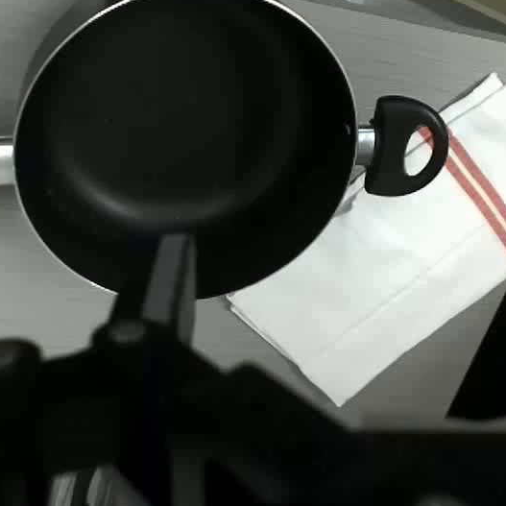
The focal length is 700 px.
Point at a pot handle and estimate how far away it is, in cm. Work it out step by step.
Location: (401, 114)
Edge pixels: (403, 97), (403, 194)
Span in the image = 194 - 97 = 97 px
True span ≈ 7.6 cm
Depth = focal length * true span / span in the image = 700 * 7.6 / 97 = 54.8 cm
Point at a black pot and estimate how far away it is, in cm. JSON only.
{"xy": [188, 135], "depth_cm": 57.7}
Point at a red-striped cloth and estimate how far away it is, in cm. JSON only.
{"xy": [415, 253], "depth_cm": 68.7}
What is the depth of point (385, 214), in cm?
65.6
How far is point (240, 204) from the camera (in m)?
0.604
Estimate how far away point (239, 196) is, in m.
0.605
